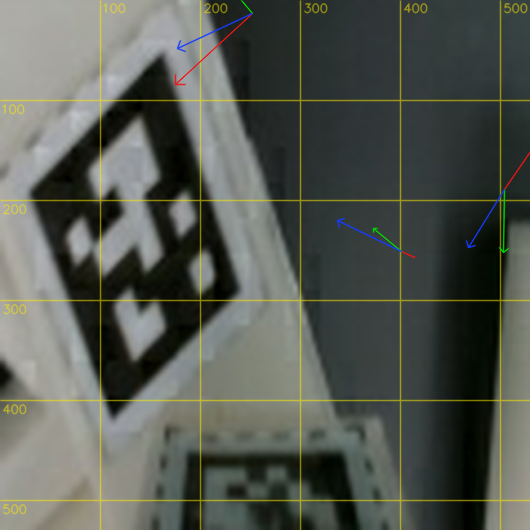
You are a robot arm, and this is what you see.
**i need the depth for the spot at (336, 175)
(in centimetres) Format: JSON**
{"estimate_cm": 19.2}

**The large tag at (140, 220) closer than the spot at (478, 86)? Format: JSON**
{"estimate": true}

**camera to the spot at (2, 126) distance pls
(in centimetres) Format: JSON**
{"estimate_cm": 8.4}

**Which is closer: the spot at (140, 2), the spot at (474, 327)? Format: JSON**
{"estimate": "spot at (140, 2)"}

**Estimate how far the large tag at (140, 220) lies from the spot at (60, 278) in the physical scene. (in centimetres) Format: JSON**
{"estimate_cm": 1.1}

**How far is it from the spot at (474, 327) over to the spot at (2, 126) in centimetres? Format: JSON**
{"estimate_cm": 15.0}

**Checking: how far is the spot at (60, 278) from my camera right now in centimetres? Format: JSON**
{"estimate_cm": 8.7}

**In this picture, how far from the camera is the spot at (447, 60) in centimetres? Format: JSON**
{"estimate_cm": 19.1}

